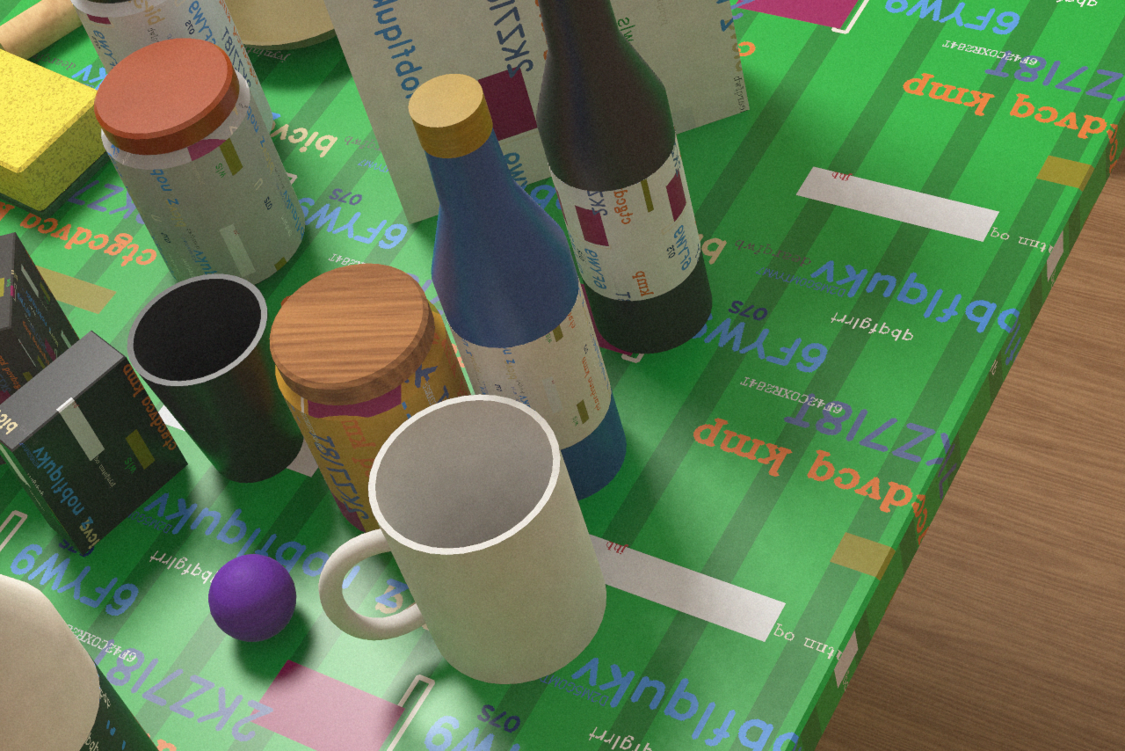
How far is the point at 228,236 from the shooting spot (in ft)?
3.419

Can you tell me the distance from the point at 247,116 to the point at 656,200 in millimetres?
230

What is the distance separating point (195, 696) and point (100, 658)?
2.23 inches

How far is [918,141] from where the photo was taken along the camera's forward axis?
3.431 feet

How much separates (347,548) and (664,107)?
0.788ft

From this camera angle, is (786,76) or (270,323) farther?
(786,76)

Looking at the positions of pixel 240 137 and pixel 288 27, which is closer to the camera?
pixel 240 137

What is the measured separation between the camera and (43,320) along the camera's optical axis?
3.326 feet

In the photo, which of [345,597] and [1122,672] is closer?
[345,597]

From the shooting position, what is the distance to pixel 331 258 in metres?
1.080

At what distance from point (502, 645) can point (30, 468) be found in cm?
24.2

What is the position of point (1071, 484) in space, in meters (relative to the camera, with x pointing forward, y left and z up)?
(2.017, -0.508, -0.108)

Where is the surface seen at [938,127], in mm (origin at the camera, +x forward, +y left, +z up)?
(1049, -195, 129)

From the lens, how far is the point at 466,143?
78.9 cm

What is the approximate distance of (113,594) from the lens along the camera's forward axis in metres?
0.966

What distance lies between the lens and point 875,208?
1022 mm

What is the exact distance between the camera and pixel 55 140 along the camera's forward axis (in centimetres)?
112.9
